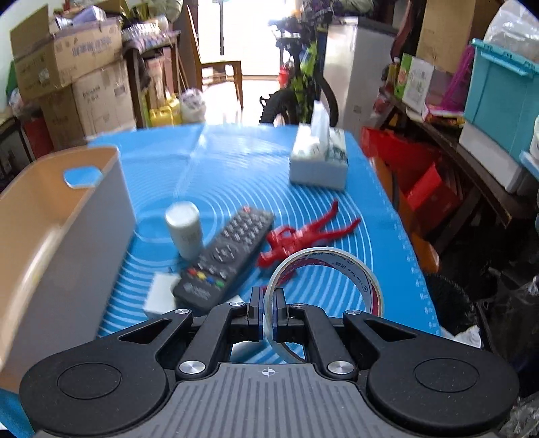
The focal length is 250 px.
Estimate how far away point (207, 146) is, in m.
0.483
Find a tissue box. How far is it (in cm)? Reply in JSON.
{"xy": [313, 166], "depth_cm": 36.9}
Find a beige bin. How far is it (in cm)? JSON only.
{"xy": [64, 238], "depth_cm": 15.6}
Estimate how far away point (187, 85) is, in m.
1.707
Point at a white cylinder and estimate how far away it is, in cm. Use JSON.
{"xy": [182, 216], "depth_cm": 25.4}
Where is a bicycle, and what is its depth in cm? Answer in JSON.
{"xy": [292, 102], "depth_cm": 78.5}
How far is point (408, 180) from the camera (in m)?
0.910
